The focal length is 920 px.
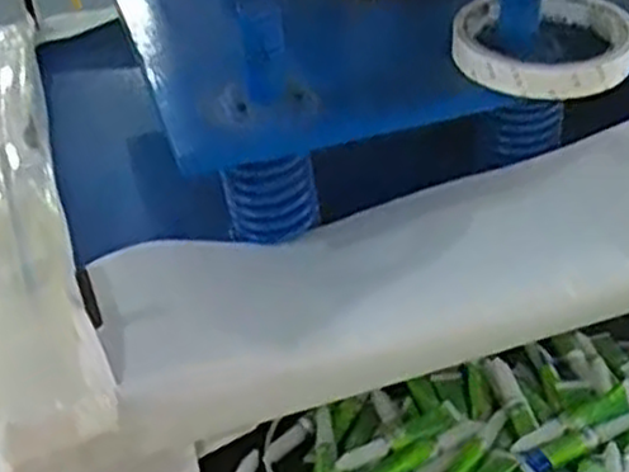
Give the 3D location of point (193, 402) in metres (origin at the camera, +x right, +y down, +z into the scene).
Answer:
(-0.055, 0.076, 0.424)

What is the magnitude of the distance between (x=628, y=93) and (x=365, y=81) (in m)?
0.15

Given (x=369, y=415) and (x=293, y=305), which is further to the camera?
(x=369, y=415)

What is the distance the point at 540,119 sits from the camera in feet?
1.60

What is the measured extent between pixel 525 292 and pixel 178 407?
0.18 metres

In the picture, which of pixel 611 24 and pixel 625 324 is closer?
pixel 611 24

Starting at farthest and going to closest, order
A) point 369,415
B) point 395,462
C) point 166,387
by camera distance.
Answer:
1. point 369,415
2. point 395,462
3. point 166,387

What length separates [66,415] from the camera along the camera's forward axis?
1.328 ft

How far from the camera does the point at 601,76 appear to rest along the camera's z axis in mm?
434

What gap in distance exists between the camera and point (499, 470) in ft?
1.67

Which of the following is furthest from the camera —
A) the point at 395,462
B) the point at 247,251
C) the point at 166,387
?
the point at 395,462

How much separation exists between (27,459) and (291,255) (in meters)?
0.15

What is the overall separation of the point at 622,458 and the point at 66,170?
0.35 m

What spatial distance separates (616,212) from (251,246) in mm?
189

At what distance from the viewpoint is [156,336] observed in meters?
0.42

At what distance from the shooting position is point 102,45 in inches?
25.31

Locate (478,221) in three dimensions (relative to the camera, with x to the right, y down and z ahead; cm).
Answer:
(8.2, -0.7, 45.8)

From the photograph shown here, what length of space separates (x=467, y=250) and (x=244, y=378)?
12.5cm

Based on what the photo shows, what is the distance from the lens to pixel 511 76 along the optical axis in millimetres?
436

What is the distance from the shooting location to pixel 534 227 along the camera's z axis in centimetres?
46.2

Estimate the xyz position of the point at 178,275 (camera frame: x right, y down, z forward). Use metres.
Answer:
(-0.065, 0.019, 0.441)

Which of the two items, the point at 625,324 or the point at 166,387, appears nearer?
the point at 166,387

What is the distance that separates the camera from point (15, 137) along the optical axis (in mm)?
545
